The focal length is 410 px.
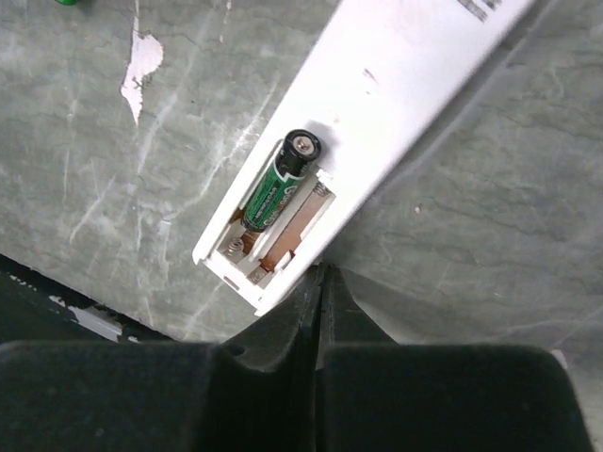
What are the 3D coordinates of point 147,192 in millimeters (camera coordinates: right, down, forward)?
(-63, -14, 175)

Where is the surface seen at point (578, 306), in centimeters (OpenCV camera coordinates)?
(8.6, 2.5, 11.9)

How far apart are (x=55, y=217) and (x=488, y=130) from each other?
0.646 feet

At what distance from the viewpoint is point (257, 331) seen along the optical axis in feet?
0.287

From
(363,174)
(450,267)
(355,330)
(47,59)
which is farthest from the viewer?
(47,59)

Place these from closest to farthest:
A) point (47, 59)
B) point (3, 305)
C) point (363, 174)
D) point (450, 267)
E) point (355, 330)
1. point (355, 330)
2. point (363, 174)
3. point (450, 267)
4. point (47, 59)
5. point (3, 305)

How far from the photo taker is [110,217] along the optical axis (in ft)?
0.625

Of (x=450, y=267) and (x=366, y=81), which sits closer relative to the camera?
(x=366, y=81)

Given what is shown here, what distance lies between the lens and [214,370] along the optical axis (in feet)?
0.112

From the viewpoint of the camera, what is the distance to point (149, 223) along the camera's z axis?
0.182 metres

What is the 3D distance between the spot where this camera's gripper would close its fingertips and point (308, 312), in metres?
0.051

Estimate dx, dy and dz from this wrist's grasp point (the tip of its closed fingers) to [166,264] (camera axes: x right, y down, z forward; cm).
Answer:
(-6.8, -0.1, 3.8)

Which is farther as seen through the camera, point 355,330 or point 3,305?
point 3,305

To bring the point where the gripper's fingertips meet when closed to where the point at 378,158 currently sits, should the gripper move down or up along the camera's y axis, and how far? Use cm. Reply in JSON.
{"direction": "up", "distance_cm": 3.6}

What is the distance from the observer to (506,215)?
11.8 cm

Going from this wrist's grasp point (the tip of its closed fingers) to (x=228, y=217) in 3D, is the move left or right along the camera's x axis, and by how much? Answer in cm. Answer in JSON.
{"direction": "left", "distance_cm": 3.2}

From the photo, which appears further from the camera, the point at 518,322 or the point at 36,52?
the point at 36,52

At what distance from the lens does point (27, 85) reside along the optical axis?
0.179 metres

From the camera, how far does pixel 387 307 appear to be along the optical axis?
0.486 feet

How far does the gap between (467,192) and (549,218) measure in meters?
0.025

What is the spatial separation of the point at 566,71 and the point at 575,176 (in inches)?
1.12

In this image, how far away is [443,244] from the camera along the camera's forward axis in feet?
0.426

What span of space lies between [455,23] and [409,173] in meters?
0.047

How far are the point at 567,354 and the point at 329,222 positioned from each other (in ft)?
0.297

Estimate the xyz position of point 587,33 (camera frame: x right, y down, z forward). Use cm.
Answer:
(7.1, -4.8, 9.4)

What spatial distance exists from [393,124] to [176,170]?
0.311 feet

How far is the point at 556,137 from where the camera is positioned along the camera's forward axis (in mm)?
105
